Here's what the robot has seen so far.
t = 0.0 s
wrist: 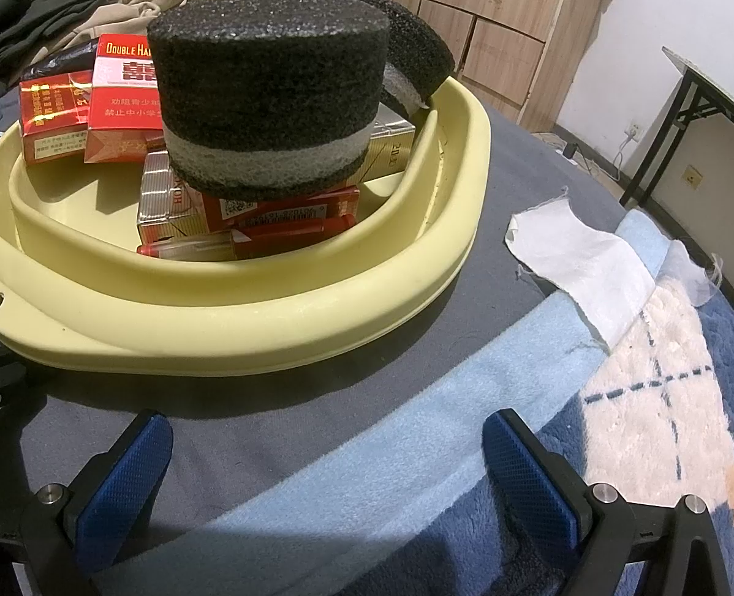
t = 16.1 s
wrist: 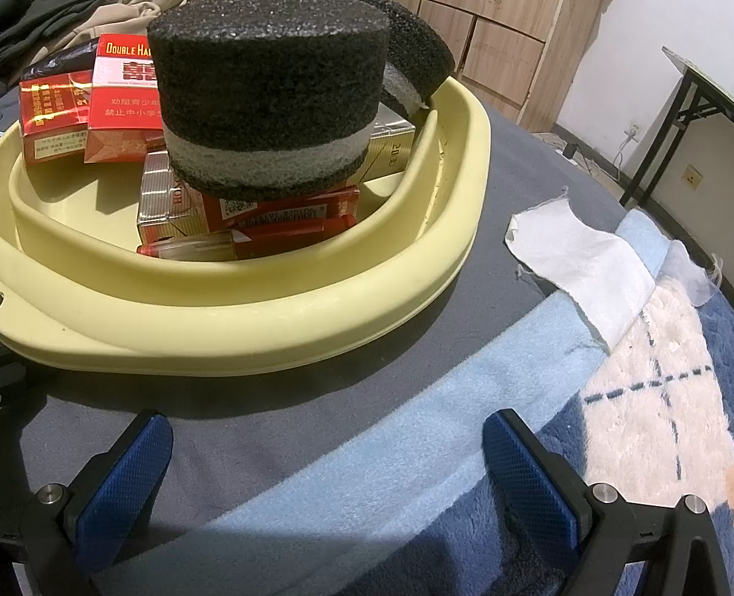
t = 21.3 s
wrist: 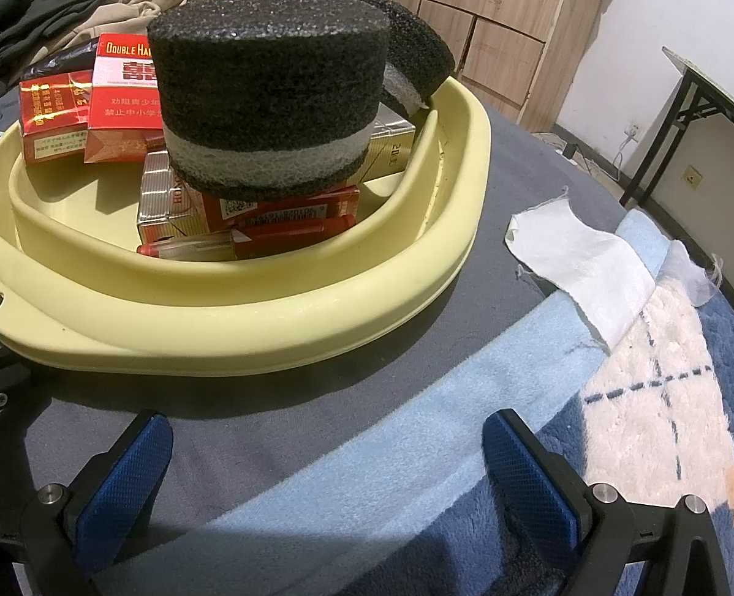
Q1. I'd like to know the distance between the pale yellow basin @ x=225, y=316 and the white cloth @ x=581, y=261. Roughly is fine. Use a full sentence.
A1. The estimated distance from the white cloth @ x=581, y=261 to the pale yellow basin @ x=225, y=316 is 190 mm.

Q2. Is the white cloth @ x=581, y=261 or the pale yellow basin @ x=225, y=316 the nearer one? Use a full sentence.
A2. Checking the white cloth @ x=581, y=261 against the pale yellow basin @ x=225, y=316, the one with less depth is the pale yellow basin.

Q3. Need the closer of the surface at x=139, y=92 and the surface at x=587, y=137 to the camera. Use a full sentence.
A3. Out of the surface at x=139, y=92 and the surface at x=587, y=137, closest to the camera is the surface at x=139, y=92.

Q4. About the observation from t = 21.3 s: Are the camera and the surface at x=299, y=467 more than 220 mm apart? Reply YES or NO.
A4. NO

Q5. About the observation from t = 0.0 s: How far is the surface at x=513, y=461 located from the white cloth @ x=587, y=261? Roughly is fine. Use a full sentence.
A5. The surface at x=513, y=461 and the white cloth @ x=587, y=261 sit about 142 mm from each other.

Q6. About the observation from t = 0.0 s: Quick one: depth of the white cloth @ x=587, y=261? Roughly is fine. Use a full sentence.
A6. The camera depth at the white cloth @ x=587, y=261 is 193 mm.

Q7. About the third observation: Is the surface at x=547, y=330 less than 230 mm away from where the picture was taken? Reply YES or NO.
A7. YES

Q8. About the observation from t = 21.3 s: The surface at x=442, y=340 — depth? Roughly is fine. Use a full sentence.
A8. The z-distance from the camera to the surface at x=442, y=340 is 161 mm.

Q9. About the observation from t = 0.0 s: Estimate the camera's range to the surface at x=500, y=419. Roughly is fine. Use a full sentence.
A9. Seen from the camera, the surface at x=500, y=419 lies at a depth of 116 mm.

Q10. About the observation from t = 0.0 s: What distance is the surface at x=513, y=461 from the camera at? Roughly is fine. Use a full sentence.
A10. The camera depth at the surface at x=513, y=461 is 101 mm.

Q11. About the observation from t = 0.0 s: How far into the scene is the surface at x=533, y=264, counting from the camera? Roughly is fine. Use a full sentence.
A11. The estimated depth of the surface at x=533, y=264 from the camera is 196 mm.

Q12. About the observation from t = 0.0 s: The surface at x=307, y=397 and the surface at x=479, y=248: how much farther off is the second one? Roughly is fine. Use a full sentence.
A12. The surface at x=479, y=248 is more remote from the camera than the surface at x=307, y=397 by 63 mm.

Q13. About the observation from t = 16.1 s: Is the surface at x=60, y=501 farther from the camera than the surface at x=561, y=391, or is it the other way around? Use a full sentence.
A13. Measured from the camera, the farther of the surface at x=60, y=501 and the surface at x=561, y=391 is the surface at x=561, y=391.

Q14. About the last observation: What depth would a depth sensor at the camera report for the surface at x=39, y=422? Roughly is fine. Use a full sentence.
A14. The surface at x=39, y=422 sits 98 mm from the camera.

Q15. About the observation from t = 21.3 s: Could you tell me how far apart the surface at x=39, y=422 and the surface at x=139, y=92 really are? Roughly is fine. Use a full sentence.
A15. distance from the surface at x=39, y=422 to the surface at x=139, y=92 is roughly 168 mm

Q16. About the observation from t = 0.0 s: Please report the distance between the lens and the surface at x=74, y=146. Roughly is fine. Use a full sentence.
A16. The surface at x=74, y=146 lies at roughly 162 mm from the camera.

